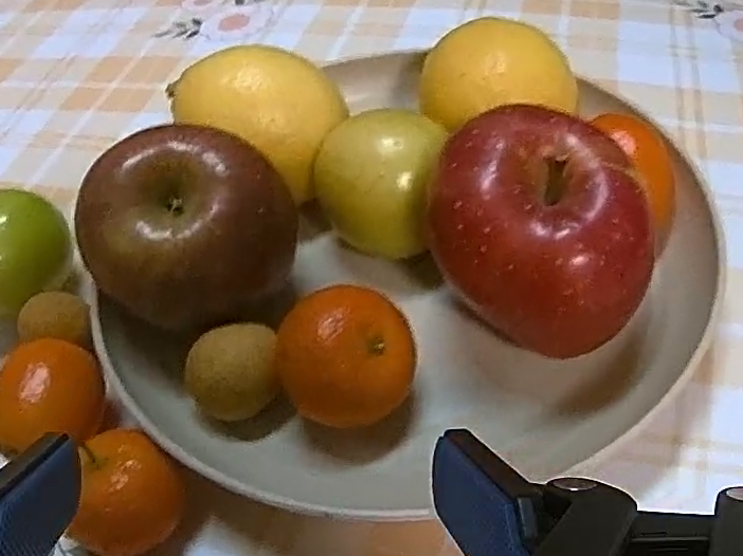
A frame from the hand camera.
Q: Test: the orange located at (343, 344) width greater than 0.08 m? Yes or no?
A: no
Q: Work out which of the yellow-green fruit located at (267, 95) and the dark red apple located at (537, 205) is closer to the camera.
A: dark red apple
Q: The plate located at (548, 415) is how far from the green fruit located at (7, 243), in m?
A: 0.176
